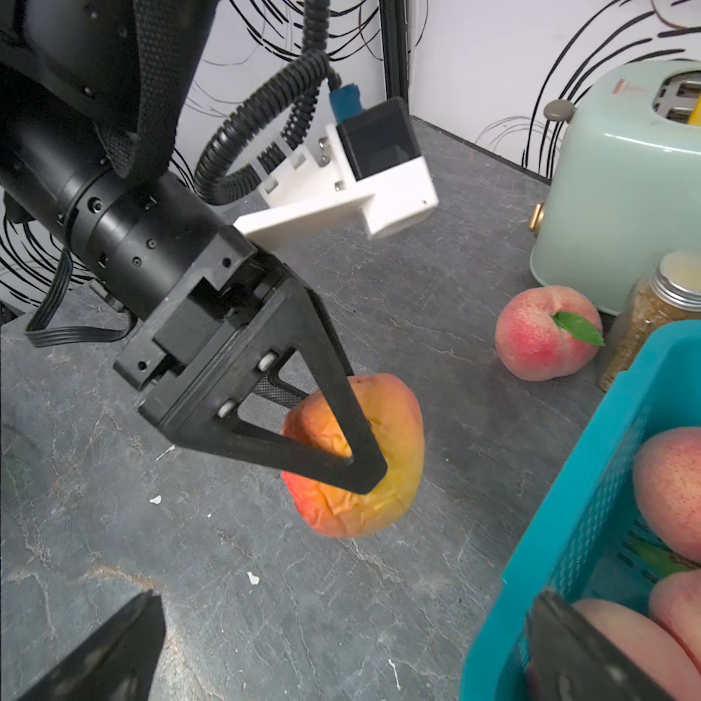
If the green leaf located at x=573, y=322 rolls and bumps the jar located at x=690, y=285, does the jar get pushed right or left as the camera sees it? right
Poking the pink peach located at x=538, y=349 so it moves toward the image's vertical centre line: right or left side? right
If you index the photo as a matrix with rows counted from the top, does the green leaf sit in a later row than the toaster? yes
Is the jar inside a full-height crop that spans from the image's left edge to the gripper? no
Switching this landscape shot to portrait by rotating it 90 degrees to the right, is the toaster below or above the pink peach? below
